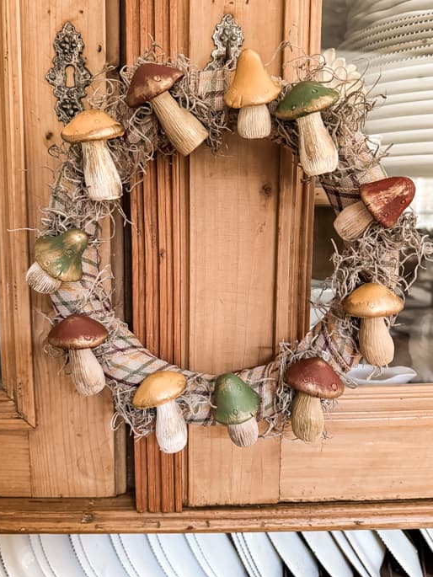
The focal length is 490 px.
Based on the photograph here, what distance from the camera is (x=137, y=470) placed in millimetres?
549

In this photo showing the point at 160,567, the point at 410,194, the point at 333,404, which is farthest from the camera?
the point at 160,567

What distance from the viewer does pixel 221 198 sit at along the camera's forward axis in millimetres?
515

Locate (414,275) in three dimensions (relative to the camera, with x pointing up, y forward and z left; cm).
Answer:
(1, 53, -22)

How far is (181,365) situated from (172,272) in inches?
4.1

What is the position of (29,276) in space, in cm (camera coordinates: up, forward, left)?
(1, 44, 17)

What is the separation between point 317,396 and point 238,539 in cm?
28

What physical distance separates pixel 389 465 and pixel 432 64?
449 mm

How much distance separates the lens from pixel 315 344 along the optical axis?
1.62 feet

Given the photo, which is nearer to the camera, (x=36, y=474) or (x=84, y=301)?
(x=84, y=301)

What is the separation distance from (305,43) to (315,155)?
14 centimetres

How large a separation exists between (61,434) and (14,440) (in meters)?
0.06

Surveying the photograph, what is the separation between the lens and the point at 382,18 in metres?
0.51

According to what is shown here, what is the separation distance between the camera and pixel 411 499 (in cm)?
59

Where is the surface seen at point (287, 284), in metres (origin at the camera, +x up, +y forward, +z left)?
(0.00, 0.53, -0.08)

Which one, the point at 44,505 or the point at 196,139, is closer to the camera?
the point at 196,139

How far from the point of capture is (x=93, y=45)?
1.58ft

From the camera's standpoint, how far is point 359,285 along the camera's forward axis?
0.48 m

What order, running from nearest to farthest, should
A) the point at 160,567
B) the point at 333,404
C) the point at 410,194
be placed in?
the point at 410,194, the point at 333,404, the point at 160,567

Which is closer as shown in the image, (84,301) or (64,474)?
(84,301)

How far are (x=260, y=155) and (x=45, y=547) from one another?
1.76ft

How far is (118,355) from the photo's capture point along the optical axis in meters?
0.49

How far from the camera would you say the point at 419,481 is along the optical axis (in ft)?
1.92
